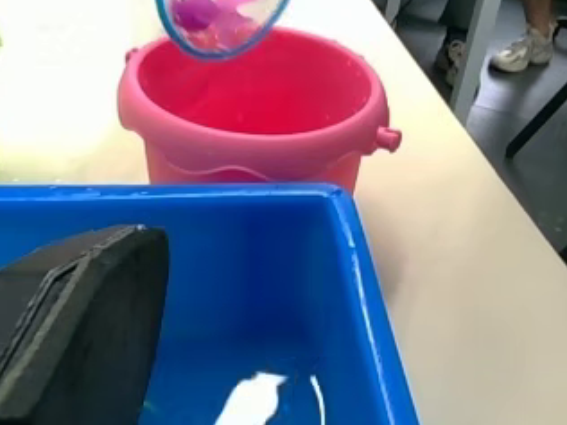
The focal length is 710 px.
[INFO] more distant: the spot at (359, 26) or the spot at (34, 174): The spot at (359, 26)
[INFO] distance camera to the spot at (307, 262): 254 mm
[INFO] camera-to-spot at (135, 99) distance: 273 mm
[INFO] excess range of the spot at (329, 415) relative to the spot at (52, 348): 174 mm
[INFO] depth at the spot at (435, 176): 408 mm
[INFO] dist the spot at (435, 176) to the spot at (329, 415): 206 mm
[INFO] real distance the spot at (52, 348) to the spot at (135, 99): 219 mm
